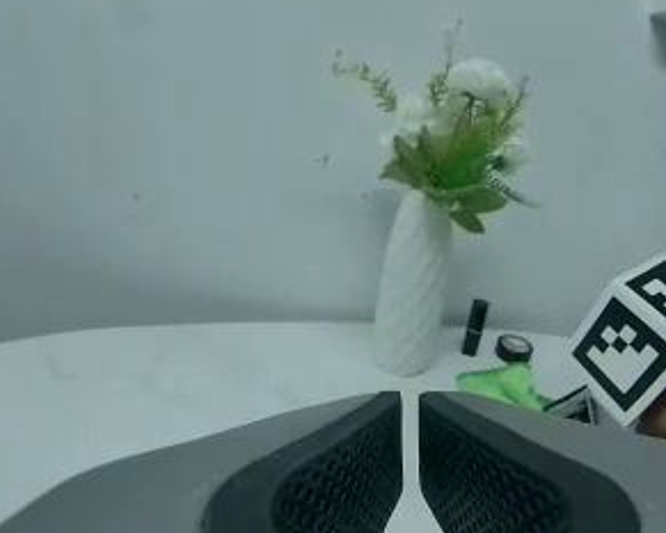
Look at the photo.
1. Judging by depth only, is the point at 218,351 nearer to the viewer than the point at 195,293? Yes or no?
Yes.
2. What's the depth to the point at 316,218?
Roughly 0.450 m.
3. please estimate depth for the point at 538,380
Roughly 0.370 m.
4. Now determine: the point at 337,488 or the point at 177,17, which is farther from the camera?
The point at 177,17.
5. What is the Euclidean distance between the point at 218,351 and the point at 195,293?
Roughly 0.115 m.
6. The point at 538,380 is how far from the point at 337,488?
Roughly 0.391 m.
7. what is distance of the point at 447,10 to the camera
Roughly 0.354 m.
